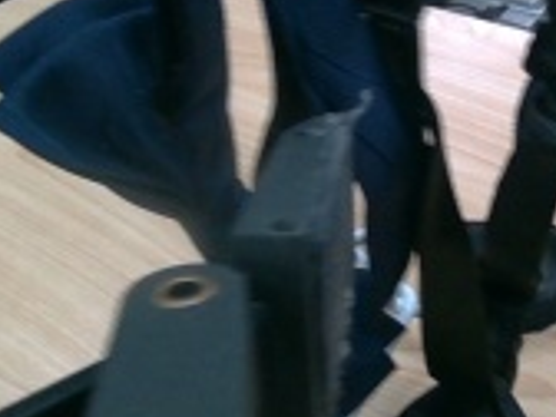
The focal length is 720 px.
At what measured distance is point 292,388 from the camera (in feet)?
0.26

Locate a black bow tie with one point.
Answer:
(481, 286)

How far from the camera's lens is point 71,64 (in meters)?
0.15

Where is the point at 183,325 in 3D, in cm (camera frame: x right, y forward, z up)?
(-0.8, 6.8, -1.0)

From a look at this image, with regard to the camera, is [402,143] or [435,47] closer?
[402,143]

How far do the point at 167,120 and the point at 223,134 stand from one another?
1.2 centimetres

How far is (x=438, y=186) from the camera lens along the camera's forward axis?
0.440 ft

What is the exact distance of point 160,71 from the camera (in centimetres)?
14.3

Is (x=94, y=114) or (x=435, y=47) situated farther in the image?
(x=435, y=47)

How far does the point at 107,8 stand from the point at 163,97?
0.02 m

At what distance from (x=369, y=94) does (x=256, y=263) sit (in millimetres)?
58

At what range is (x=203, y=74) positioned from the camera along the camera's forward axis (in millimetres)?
143

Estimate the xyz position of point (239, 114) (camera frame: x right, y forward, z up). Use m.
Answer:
(-0.020, 0.422, 0.055)

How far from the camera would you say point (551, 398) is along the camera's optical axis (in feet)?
0.86

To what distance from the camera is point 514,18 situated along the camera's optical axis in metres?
1.67

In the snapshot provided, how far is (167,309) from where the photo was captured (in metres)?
0.07

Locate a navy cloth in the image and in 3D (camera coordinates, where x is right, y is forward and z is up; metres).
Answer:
[186,57], at (-0.016, 0.139, 0.028)

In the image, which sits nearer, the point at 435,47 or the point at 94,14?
the point at 94,14

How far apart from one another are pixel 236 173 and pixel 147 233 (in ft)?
0.69
